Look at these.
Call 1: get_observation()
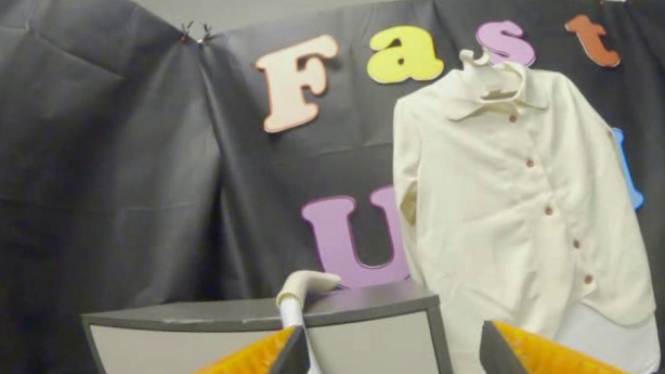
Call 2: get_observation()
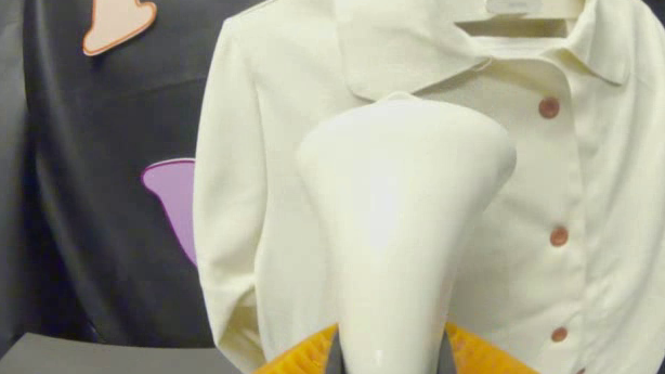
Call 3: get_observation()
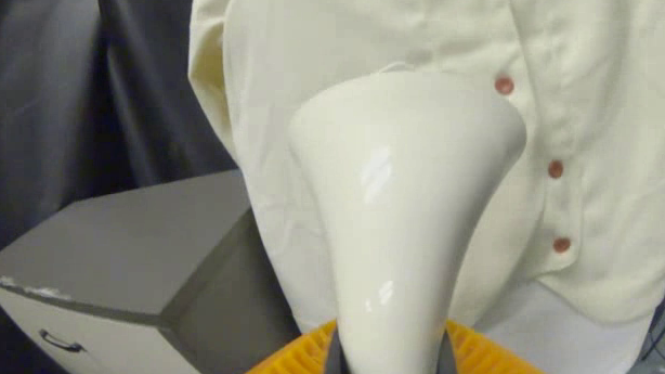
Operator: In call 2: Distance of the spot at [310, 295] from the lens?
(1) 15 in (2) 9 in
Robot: (2) 9 in
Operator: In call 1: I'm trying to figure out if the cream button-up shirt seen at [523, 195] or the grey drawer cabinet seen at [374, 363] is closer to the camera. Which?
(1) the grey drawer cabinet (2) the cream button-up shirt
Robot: (1) the grey drawer cabinet
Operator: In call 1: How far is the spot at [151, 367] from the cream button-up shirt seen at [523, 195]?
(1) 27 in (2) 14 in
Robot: (1) 27 in
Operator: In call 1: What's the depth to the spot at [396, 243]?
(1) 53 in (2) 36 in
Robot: (2) 36 in
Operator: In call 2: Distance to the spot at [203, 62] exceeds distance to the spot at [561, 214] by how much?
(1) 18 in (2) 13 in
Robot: (2) 13 in
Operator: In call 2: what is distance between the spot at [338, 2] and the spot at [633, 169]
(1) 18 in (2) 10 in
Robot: (2) 10 in
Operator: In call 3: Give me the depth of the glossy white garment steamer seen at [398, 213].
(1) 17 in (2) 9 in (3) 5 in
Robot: (3) 5 in
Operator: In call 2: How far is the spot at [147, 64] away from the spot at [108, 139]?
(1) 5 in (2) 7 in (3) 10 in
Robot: (2) 7 in
